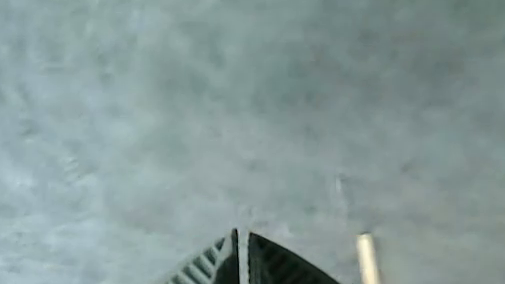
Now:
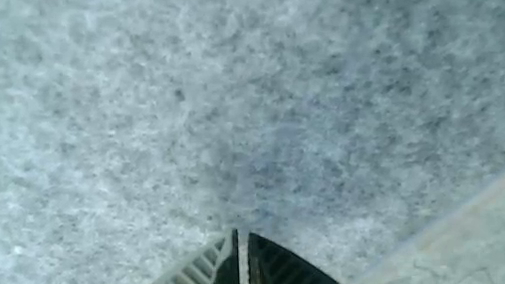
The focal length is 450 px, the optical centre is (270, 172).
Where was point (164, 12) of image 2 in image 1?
out of view
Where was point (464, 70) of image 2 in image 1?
[61, 107]
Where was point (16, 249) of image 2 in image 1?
out of view
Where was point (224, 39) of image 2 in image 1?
out of view
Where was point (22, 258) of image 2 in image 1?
out of view
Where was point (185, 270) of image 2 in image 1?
on the gripper
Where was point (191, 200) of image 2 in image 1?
out of view
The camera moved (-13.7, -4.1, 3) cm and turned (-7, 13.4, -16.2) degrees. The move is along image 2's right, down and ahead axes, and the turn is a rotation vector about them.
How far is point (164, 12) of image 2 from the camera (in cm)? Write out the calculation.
Match in image 1: out of view, so can't triangulate
Depth by eye ≈ 8.9 cm
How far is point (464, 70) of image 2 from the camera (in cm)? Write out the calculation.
Match in image 1: (61, 107)
Lens distortion: small
Corrected for the turn = (61, 107) rotated by (7, -13.4, 16.2) degrees = (-53, -48)
Disparity in x = -53 - 464 = -517 px
Pixels from centre = -53 - 270 = -323 px
Depth = (focal length * move right - pixels from centre * move ahead) / disparity = (450 * (-13.7) - (-323) * 3) / (-517) = (-6165 - (-969)) / (-517) = -5196 / (-517) = 10.1 cm
